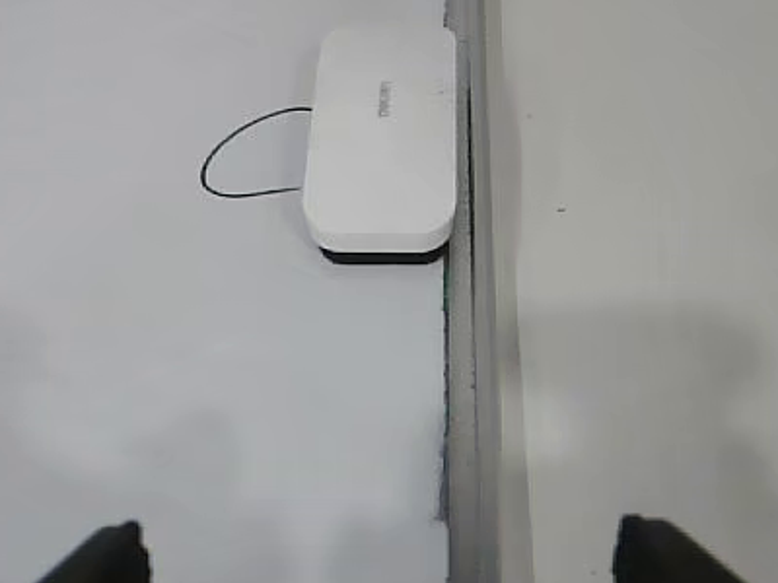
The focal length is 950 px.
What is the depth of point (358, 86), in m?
0.416
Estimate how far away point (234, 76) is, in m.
0.460
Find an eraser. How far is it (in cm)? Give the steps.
Location: (382, 138)
Opposite edges: (308, 143), (456, 143)
Span in pixels = 456 − 308 = 148 px
True span ≈ 6.2 cm
Depth = focal length × true span ÷ span in pixels = 950 × 6.2 ÷ 148 = 39.8 cm
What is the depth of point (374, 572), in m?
0.317
